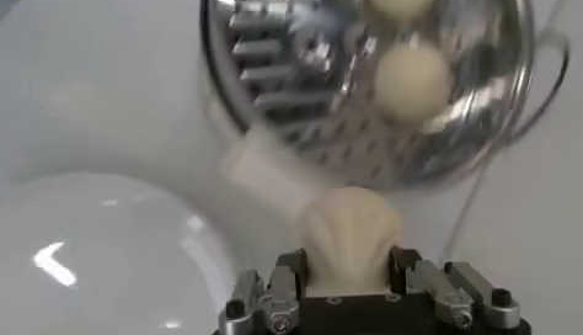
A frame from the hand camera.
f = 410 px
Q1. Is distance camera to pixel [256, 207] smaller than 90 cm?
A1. yes

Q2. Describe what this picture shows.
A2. A gripper holds a pale, pleated bun-like item above a white surface, near a shiny metal pan with a perforated base and pale round items in it.

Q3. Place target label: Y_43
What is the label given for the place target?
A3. Y_43

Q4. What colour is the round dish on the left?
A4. The round dish on the left is white.

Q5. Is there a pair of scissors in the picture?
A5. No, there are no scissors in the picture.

